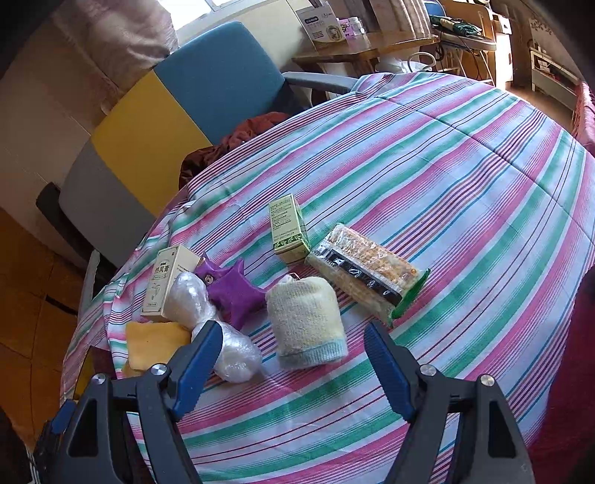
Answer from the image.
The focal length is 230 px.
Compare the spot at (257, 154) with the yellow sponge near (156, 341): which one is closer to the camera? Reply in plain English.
Of the spot at (257, 154) and the yellow sponge near (156, 341), nearest the camera position is the yellow sponge near (156, 341).
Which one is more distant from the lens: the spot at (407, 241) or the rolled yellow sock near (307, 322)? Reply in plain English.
Comparing the rolled yellow sock near (307, 322) and the spot at (407, 241), the more distant object is the spot at (407, 241).
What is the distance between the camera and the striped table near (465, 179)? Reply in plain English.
In this image, the depth of the striped table near (465, 179) is roughly 19.0 centimeters.
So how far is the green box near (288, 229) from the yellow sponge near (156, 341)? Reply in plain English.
Taking depth into account, the green box near (288, 229) and the yellow sponge near (156, 341) are 17.9 centimeters apart.
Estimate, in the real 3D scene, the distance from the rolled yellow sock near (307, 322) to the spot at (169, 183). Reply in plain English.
The rolled yellow sock near (307, 322) and the spot at (169, 183) are 85.5 centimeters apart.
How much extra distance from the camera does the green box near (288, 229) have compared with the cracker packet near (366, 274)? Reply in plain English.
Along the optical axis, the green box near (288, 229) is offset behind the cracker packet near (366, 274) by 4.6 centimeters.
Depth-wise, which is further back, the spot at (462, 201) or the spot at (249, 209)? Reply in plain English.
Of the spot at (462, 201) and the spot at (249, 209), the one with the larger depth is the spot at (249, 209).
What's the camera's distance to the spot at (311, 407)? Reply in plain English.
The estimated depth of the spot at (311, 407) from the camera is 15.8 centimeters.
